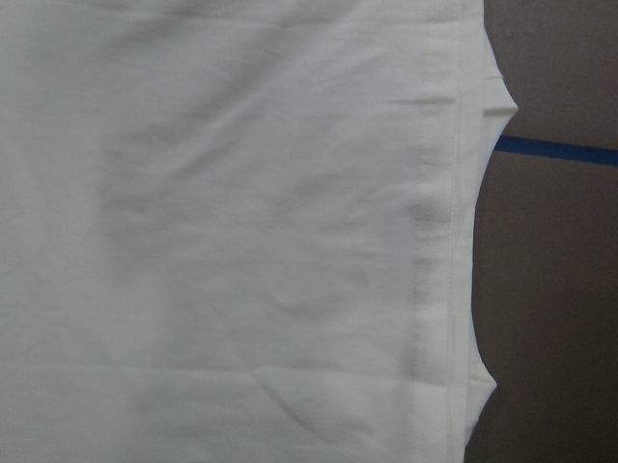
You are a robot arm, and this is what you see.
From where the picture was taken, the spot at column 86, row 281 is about 26.6 cm away.
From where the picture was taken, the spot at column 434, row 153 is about 26.8 cm away.
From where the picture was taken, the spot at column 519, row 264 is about 26.8 cm away.
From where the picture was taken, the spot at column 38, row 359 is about 26.5 cm away.
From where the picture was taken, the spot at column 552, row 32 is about 28.0 cm away.
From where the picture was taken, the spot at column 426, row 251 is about 26.0 cm away.
